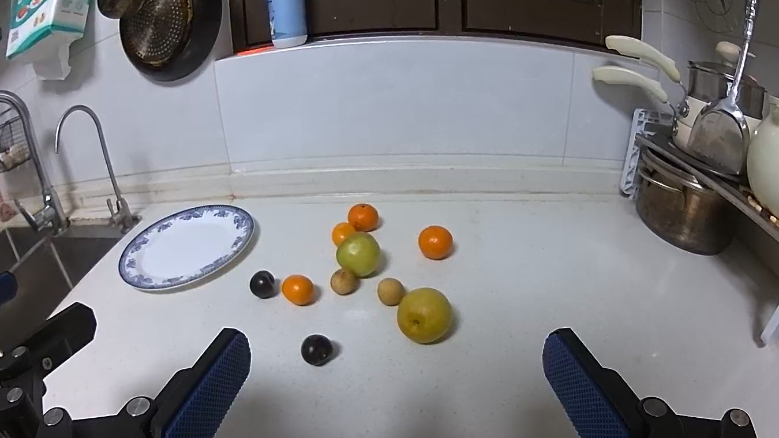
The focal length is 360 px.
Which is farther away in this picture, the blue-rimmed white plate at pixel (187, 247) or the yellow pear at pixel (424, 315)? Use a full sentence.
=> Comparing the yellow pear at pixel (424, 315) and the blue-rimmed white plate at pixel (187, 247), the more distant object is the blue-rimmed white plate.
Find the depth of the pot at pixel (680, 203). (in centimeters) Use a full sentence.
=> The camera is separated from the pot at pixel (680, 203) by 39.1cm.
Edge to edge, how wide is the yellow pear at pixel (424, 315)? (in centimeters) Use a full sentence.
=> The width across the yellow pear at pixel (424, 315) works out to 5.1cm.
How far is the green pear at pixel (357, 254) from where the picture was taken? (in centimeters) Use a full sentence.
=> The green pear at pixel (357, 254) is at a depth of 37.5cm.
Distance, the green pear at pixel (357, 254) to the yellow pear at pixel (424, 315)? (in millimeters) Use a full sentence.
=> The direct distance between the green pear at pixel (357, 254) and the yellow pear at pixel (424, 315) works out to 115mm.
